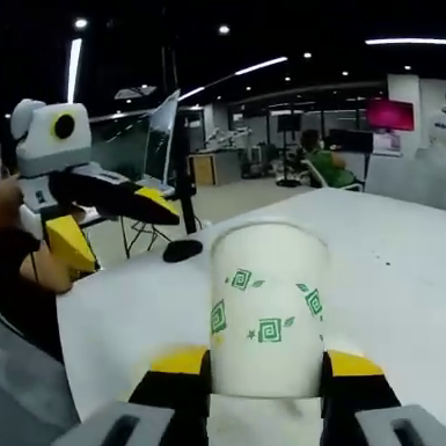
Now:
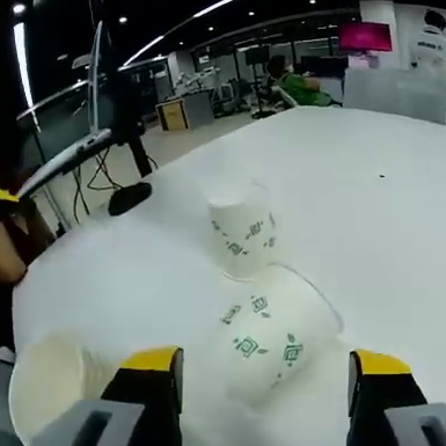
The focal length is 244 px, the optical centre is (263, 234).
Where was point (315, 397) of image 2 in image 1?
hidden
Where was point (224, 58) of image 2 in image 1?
[257, 119]
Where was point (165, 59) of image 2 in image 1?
[201, 110]
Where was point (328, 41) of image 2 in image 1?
[356, 113]
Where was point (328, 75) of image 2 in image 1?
[353, 150]
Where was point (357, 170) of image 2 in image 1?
[369, 254]
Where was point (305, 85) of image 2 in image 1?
[332, 161]
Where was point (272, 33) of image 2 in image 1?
[305, 99]
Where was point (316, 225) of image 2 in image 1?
[335, 295]
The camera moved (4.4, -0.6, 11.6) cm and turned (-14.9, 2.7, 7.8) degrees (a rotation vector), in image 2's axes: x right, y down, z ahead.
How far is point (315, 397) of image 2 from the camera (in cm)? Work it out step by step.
In image 1: hidden, so can't triangulate
Estimated depth ≈ 14.4 cm
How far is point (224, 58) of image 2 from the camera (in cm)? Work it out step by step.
In image 1: (257, 119)
Lens distortion: too large to triangulate
Estimated depth ≈ 437.9 cm
